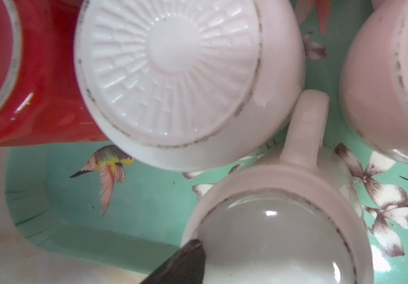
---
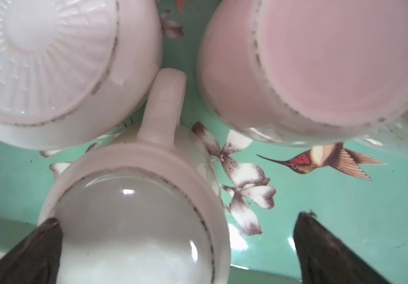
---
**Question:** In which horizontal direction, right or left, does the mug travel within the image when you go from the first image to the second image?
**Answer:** left

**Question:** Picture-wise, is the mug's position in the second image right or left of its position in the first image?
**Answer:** left

